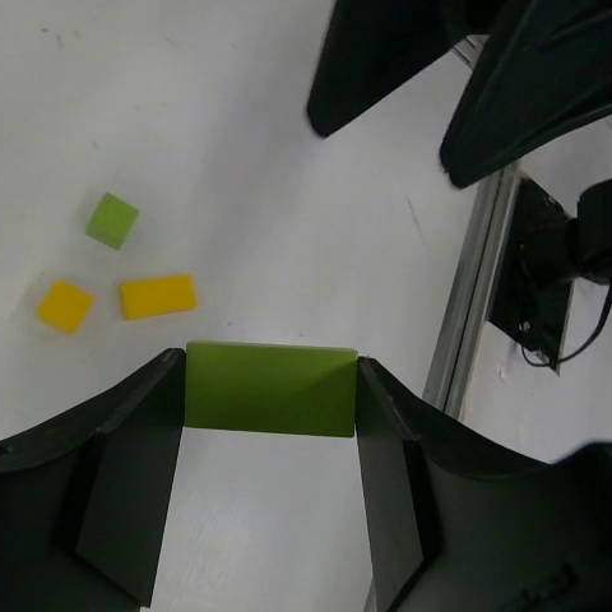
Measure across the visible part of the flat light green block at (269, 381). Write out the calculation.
Real span ≈ 2.5 cm
Endpoints: (267, 432), (272, 345)
Span in the image = sqrt((272 - 267)^2 + (432 - 345)^2) = 87 px
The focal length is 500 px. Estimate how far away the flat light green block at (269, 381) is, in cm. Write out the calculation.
Depth = focal length * real span / span in the image = 500 * 2.5 / 87 = 14.4 cm
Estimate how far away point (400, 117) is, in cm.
51.5
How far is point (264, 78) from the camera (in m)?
0.441
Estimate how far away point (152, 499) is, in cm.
11.3
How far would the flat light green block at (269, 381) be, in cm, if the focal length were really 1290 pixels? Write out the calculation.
Depth = focal length * real span / span in the image = 1290 * 2.5 / 87 = 37.1 cm
